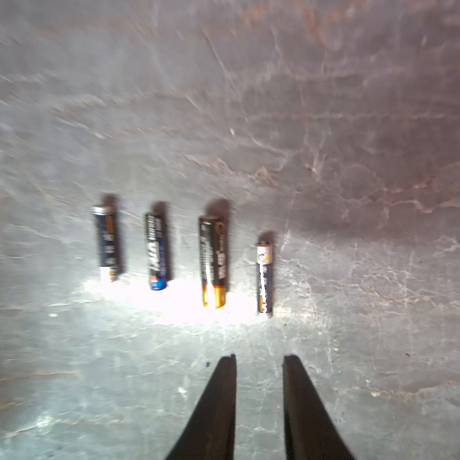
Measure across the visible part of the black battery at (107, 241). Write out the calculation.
Real size ≈ 4.2 cm
Endpoints: (103, 204), (113, 281)
Apparent size = √((113 − 103)² + (281 − 204)²) = 78 px
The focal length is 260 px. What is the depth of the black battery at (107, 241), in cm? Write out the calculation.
Depth = focal length × real size / apparent size = 260 × 4.2 / 78 = 14.0 cm
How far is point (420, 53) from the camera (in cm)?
12.5
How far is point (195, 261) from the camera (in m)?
0.155
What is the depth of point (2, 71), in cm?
13.6
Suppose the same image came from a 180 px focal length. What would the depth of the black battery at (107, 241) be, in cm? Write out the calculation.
Depth = focal length × real size / apparent size = 180 × 4.2 / 78 = 9.7 cm
